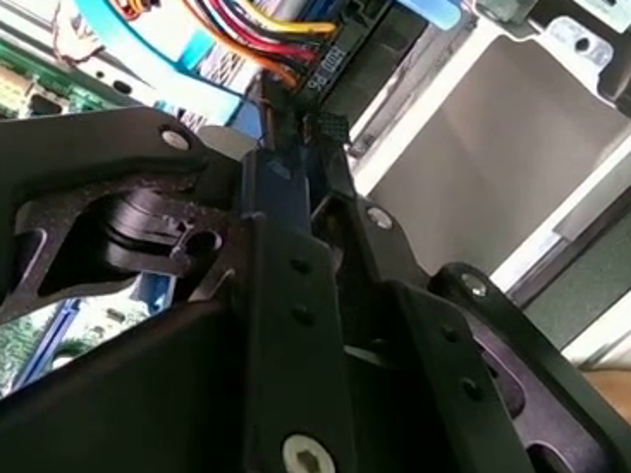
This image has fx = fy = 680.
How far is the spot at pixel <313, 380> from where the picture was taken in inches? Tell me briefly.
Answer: 3.0 inches or so.
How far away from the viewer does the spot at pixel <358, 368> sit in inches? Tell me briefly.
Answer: The camera is 3.7 inches from the spot at pixel <358, 368>.
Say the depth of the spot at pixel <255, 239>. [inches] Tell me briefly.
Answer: 3.7 inches.
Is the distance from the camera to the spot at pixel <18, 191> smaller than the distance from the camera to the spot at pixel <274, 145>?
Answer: yes
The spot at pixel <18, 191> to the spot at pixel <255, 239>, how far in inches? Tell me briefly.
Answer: Around 1.2 inches, point to point.
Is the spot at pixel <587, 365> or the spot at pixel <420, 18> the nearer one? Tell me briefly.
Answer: The spot at pixel <420, 18> is closer.
